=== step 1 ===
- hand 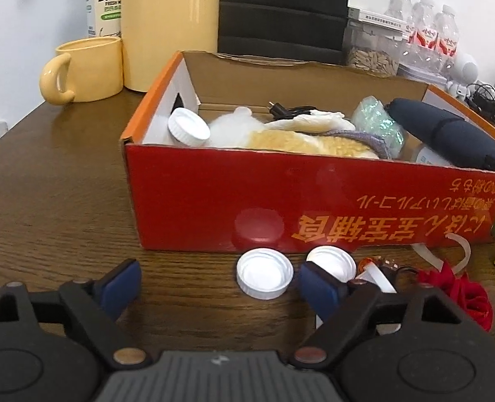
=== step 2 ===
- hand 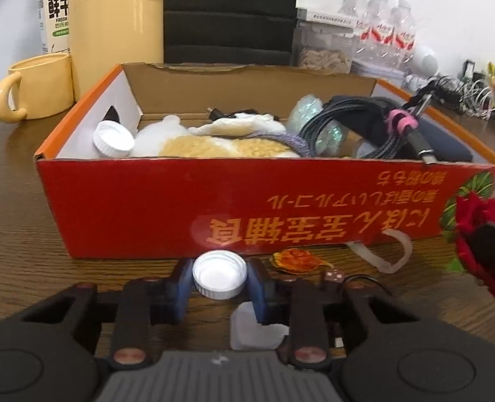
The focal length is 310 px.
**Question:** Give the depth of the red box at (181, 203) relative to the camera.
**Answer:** 15.2 cm

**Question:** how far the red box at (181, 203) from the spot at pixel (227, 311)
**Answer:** 6.2 cm

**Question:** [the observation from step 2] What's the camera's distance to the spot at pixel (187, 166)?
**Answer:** 13.9 cm

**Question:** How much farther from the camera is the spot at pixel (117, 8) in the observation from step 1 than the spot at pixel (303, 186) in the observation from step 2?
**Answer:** 22.9 cm

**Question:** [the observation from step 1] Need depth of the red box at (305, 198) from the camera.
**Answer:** 15.4 cm

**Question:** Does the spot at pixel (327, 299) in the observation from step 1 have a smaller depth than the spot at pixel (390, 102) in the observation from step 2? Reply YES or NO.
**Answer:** YES

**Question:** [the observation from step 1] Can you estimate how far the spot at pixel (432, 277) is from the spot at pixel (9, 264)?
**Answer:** 24.6 cm

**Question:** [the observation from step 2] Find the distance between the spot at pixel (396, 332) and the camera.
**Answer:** 6.6 cm

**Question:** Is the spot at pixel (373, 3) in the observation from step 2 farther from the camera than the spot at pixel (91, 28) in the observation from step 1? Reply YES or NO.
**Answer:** YES

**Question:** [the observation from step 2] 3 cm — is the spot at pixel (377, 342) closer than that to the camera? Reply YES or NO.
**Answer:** NO

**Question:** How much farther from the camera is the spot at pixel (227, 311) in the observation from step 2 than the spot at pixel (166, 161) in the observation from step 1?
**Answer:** 2.2 cm

